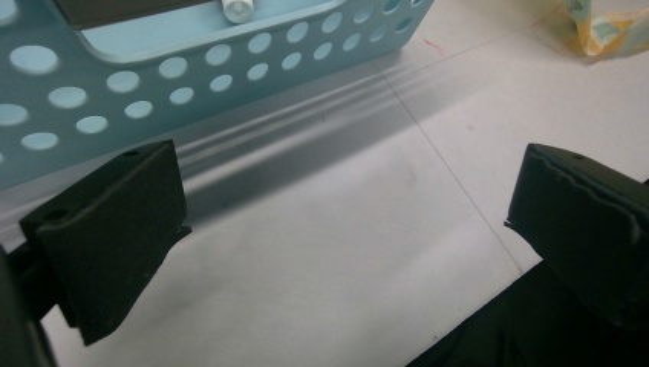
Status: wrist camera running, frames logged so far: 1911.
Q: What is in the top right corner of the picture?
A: A crinkled, yellowish see-through piece of material
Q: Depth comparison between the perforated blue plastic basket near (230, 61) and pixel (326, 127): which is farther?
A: pixel (326, 127)
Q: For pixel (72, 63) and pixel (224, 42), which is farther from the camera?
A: pixel (224, 42)
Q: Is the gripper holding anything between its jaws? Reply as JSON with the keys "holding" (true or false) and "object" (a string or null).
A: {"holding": false, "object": null}
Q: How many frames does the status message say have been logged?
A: The status message says 1911 frames have been logged so far.
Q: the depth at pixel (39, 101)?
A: 0.085m
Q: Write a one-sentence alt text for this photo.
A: Two black gripper jaws stand open above a pale surface, with a light blue container full of round holes behind them.
